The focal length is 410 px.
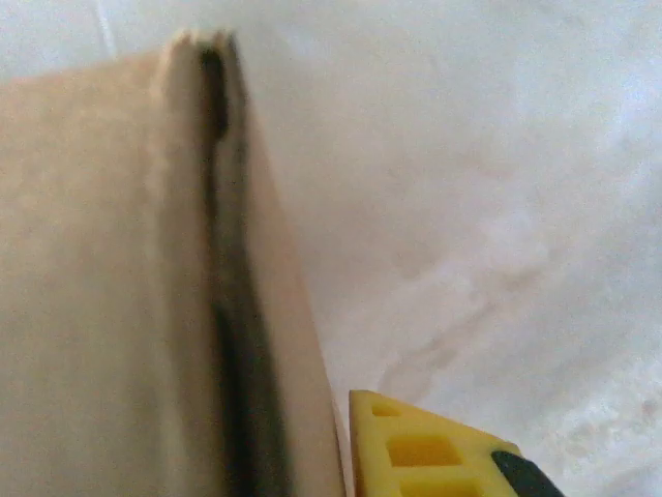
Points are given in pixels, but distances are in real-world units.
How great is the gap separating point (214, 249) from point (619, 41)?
0.082 meters

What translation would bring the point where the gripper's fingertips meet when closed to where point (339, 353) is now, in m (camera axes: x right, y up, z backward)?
(0.002, 0.007, -0.020)

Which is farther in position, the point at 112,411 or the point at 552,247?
the point at 552,247

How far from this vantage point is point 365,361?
120mm

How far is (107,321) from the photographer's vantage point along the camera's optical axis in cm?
6.1

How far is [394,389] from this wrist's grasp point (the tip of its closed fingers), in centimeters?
4.9

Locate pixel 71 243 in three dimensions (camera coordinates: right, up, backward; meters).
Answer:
(-0.038, 0.001, -0.059)

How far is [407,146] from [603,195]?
0.061 metres

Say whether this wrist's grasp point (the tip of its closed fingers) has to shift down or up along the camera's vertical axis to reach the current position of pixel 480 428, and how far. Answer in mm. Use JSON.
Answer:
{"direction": "down", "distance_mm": 44}

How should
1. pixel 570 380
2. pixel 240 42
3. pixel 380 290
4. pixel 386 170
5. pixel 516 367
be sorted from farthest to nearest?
pixel 570 380
pixel 516 367
pixel 380 290
pixel 386 170
pixel 240 42

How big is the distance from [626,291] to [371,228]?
109 millimetres

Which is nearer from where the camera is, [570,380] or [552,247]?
[552,247]

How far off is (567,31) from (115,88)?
0.241ft

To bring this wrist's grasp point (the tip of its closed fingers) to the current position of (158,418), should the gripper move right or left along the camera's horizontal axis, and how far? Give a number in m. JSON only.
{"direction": "left", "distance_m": 0.028}

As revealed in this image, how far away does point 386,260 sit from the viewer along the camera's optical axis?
0.094 metres

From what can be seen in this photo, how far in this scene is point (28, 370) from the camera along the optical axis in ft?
0.201

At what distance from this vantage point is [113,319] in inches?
2.41

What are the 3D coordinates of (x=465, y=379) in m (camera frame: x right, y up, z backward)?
(0.049, -0.046, -0.147)

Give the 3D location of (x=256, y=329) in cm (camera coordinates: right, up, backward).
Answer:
(-1.3, -1.4, -7.3)

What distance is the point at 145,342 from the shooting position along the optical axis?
0.204ft

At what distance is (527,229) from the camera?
0.102 m

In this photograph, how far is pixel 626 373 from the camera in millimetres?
194

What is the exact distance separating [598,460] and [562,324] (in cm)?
23.9

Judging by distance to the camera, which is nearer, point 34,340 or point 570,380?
point 34,340

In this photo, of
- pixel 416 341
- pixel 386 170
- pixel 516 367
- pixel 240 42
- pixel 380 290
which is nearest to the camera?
pixel 240 42

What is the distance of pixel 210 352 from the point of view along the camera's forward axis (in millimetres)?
66
